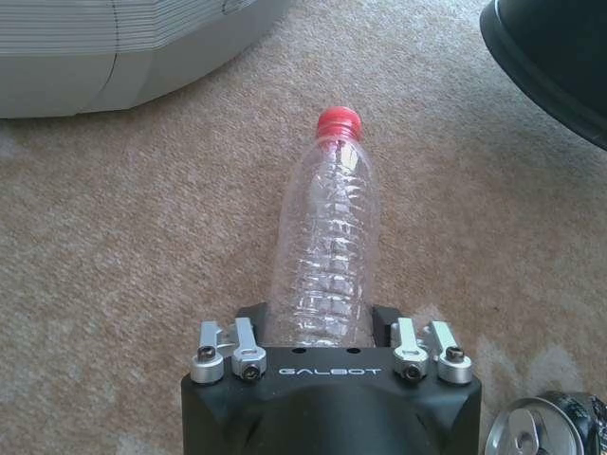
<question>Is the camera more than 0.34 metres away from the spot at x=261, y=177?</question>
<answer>Nope.</answer>
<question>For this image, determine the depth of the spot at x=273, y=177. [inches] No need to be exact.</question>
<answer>11 inches.</answer>
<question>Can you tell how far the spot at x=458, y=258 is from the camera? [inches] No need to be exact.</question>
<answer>10 inches.</answer>
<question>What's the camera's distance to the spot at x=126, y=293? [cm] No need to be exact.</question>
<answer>20 centimetres.</answer>
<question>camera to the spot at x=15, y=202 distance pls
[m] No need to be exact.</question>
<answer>0.22 metres.</answer>
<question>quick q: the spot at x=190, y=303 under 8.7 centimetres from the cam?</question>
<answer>Nope.</answer>
